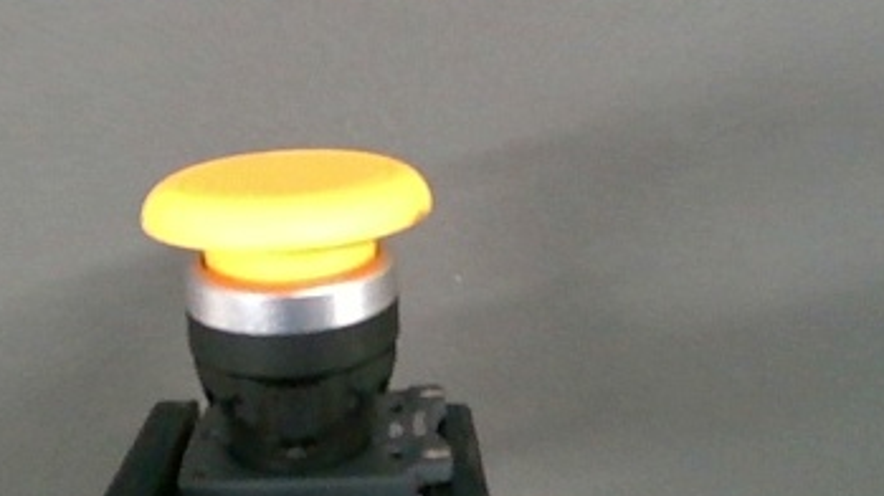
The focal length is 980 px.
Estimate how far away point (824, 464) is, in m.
0.25
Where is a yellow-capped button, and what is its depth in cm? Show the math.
Pixel: (282, 218)
Endpoints: (143, 218), (421, 218)
Apparent size = 421 - 143 = 278 px
Actual size: about 3.8 cm
Depth = focal length * actual size / apparent size = 980 * 3.8 / 278 = 13.4 cm
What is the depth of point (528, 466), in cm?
24.9
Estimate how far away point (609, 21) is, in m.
0.23
